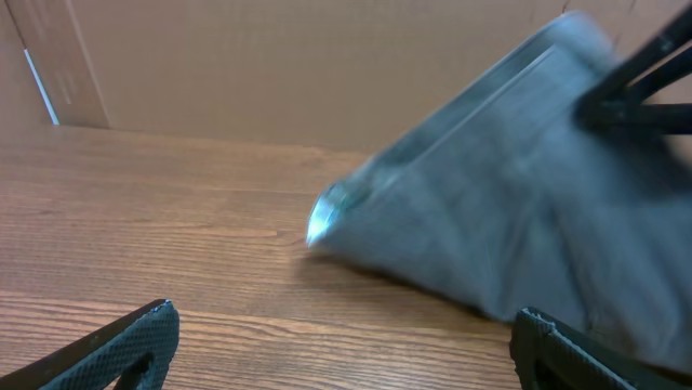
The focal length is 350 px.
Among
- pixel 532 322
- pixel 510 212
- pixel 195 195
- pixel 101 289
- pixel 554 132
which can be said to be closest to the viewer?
pixel 532 322

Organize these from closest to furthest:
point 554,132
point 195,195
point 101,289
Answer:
point 554,132 < point 101,289 < point 195,195

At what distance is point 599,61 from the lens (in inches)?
8.41

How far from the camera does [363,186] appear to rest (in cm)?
29.1

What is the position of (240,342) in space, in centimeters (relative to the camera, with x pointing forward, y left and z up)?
(27.7, 8.4, -11.6)

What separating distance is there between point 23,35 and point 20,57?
0.036m

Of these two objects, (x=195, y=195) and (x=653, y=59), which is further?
(x=195, y=195)

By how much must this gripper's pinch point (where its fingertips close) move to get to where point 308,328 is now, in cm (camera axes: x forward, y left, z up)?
(19.8, 3.1, -7.7)

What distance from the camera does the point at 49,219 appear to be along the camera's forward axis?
393 millimetres

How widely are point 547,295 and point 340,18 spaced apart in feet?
1.461

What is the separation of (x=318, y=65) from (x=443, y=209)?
37.3 cm

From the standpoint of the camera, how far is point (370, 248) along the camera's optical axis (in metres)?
0.300

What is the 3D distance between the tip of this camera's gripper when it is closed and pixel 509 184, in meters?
0.195

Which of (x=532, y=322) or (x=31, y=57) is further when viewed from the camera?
(x=31, y=57)

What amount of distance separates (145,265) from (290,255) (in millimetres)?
140

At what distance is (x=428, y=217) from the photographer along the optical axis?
0.894ft

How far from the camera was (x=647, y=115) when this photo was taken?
0.184m

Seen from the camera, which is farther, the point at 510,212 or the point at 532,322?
the point at 510,212

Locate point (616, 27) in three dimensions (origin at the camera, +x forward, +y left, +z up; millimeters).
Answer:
(508, -394, 246)

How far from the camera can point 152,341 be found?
8.3 cm

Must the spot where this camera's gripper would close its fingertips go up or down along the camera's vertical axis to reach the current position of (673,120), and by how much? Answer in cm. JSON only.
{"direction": "up", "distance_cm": 7.1}

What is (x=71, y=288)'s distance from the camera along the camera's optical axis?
0.309 m

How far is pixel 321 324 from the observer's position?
29.8 centimetres

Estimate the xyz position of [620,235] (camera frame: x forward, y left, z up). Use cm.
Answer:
(22.6, -17.7, -2.6)

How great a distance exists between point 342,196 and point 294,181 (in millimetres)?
218

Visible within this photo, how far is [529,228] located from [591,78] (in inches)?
4.12

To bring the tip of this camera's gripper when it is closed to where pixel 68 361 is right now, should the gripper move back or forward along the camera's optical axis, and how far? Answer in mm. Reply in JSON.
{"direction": "back", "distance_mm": 35}
